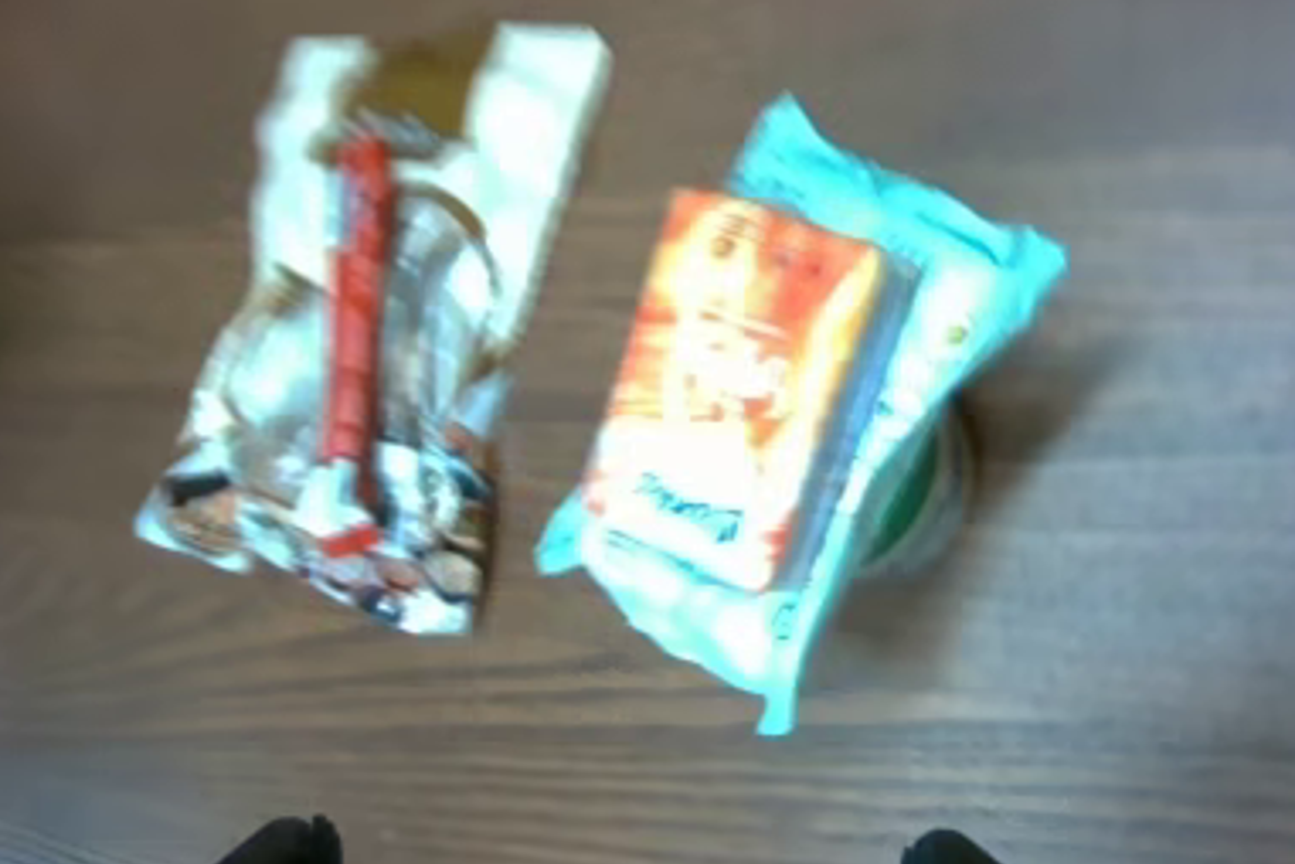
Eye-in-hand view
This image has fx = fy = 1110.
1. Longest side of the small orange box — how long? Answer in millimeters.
Approximately 74 mm.
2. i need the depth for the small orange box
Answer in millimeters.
Roughly 227 mm.
